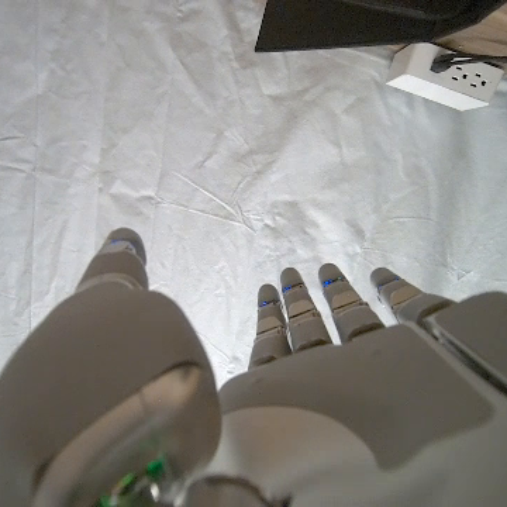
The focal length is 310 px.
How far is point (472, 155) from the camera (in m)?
0.549
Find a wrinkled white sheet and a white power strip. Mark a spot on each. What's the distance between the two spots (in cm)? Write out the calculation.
Wrinkled white sheet: pixel (61, 155), depth ~ 58.0 cm
White power strip: pixel (448, 78), depth ~ 46.1 cm
Offset across the image ~ 64.1 cm
Depth offset = 58.0 - 46.1 = 11.9 cm
Straight-line distance = sqrt(offset across the image**2 + depth offset**2) = sqrt(64.1**2 + 11.9**2) = 65.2 cm
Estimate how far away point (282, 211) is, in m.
0.592
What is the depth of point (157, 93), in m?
0.544
